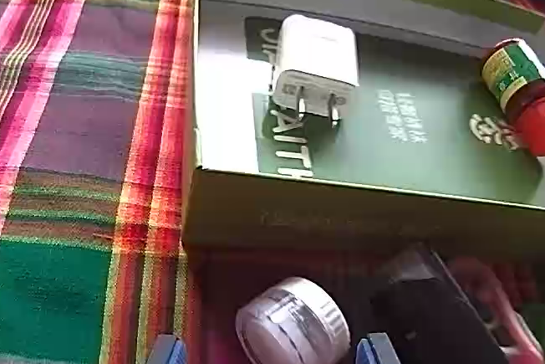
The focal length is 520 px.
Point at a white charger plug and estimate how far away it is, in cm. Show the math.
Position in the image: (315, 63)
Endpoints: (275, 58), (357, 79)
Size in pixels = √((357 − 275)² + (79 − 58)²) = 85 px
Real size ≈ 3.3 cm
Depth = focal length × real size ÷ size in pixels = 520 × 3.3 ÷ 85 = 20.2 cm
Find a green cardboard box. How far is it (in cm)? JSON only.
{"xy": [436, 222], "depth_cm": 15.6}
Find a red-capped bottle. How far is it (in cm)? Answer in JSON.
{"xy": [528, 96], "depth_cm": 21.7}
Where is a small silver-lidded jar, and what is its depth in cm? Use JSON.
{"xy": [292, 332], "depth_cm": 12.5}
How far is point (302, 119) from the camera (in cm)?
20.2
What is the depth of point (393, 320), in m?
0.144
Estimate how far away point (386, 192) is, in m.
0.142
